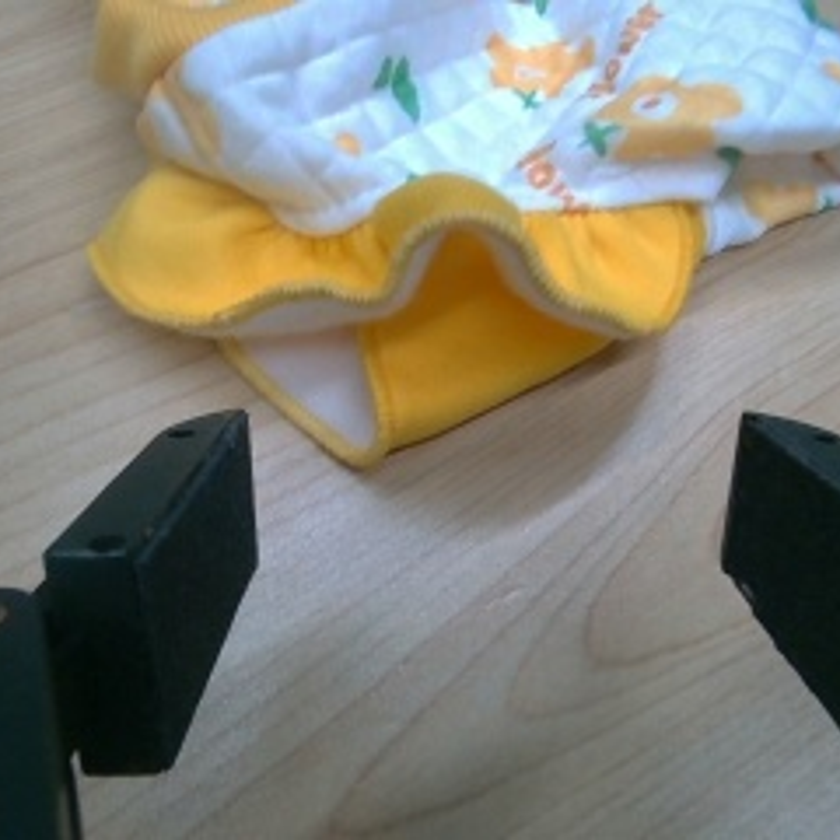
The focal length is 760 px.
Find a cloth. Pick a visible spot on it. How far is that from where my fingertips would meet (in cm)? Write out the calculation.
Where the fingertips would meet: at (485, 471), depth ≈ 11.4 cm
Cloth: at (453, 180), depth ≈ 11.8 cm
Forward = object depth - fingertip depth = 11.8 - 11.4 = 0.4 cm
Right of the fingertips ≈ -0.5 cm
Down from the fingertips ≈ -4.5 cm
Distance = √(forward² + right² + down²) = √(0.4² + (-0.5)² + (-4.5)²) = 4.5 cm
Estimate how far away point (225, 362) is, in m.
0.15
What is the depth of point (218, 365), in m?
0.15
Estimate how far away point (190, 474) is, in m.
0.08
